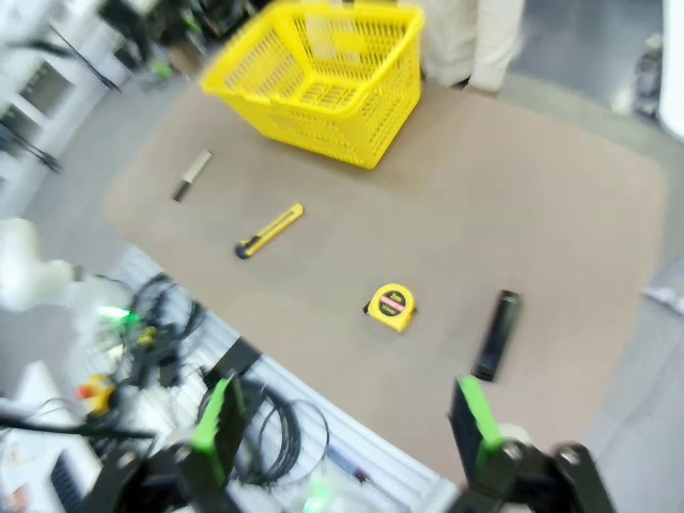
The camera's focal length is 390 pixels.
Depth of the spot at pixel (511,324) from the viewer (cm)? 45.6 cm, roughly.
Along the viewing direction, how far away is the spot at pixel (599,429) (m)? Close to 1.084 m.
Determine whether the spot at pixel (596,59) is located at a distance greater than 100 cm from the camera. yes
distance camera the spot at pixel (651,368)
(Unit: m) It's roughly 1.079 m from the lens.
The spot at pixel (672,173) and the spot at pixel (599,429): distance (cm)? Estimated: 119.1 cm.
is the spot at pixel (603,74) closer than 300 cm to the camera yes
